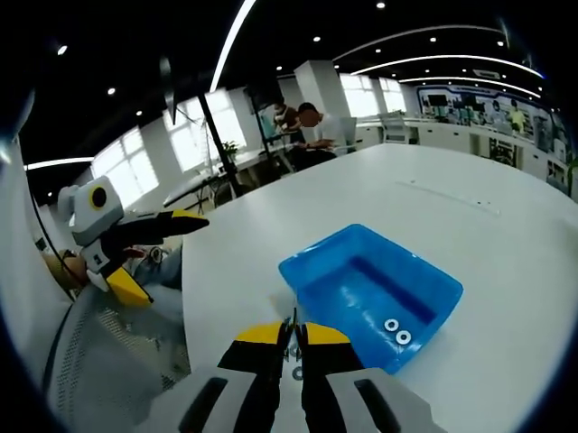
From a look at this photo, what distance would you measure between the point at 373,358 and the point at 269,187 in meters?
0.661

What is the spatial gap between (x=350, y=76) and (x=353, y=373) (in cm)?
598.6

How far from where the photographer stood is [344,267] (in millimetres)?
253

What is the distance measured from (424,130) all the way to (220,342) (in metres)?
2.771

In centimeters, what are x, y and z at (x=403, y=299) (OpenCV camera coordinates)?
(12.6, 7.8, 17.9)

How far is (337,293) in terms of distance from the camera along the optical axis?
221 mm

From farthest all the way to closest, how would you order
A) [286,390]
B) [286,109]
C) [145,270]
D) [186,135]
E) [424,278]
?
[186,135], [286,109], [145,270], [424,278], [286,390]

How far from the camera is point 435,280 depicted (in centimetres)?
14.0

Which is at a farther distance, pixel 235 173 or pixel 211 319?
pixel 235 173

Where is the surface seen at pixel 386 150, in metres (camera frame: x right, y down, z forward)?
(0.471, -0.400, 0.808)

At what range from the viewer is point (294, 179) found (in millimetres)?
709

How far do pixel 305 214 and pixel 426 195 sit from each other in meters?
0.294

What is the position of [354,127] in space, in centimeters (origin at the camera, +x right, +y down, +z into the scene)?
(72.3, -118.1, 188.0)

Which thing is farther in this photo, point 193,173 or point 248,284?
point 193,173

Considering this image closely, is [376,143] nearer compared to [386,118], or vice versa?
[386,118]

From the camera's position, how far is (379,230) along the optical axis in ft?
1.005

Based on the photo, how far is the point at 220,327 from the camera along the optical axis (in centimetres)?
22.0

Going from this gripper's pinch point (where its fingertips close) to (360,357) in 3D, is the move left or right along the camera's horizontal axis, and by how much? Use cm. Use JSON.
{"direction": "right", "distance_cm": 6.2}

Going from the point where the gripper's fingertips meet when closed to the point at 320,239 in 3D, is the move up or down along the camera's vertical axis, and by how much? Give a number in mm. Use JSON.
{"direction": "up", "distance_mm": 46}

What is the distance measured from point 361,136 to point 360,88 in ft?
9.375

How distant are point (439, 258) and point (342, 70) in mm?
5586

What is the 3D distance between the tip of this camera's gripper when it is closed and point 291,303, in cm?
11.0

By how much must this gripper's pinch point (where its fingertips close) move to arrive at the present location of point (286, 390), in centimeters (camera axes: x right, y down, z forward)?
(-0.8, 9.0, 0.9)

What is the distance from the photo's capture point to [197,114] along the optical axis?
129.57 inches

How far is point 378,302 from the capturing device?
0.190 meters

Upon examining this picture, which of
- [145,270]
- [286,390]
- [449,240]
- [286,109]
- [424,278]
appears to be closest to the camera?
[286,390]

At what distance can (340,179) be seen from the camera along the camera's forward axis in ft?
1.910
